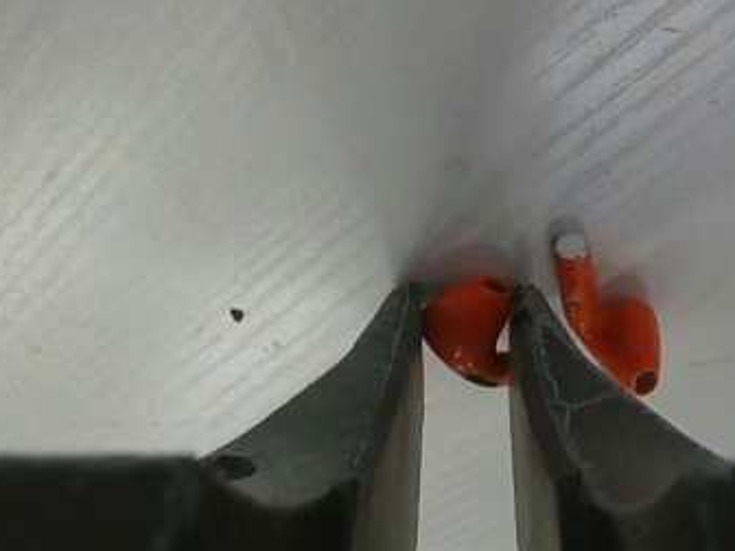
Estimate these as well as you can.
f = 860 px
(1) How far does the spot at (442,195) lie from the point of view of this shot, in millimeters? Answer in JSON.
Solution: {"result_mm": 131}
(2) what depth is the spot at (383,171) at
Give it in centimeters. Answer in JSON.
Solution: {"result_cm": 12.7}
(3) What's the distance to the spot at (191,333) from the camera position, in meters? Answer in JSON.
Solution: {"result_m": 0.157}
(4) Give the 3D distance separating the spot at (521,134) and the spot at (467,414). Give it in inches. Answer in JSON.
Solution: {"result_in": 2.9}
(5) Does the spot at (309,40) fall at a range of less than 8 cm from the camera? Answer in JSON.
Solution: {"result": false}
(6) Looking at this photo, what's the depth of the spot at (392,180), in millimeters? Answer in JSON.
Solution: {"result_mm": 129}
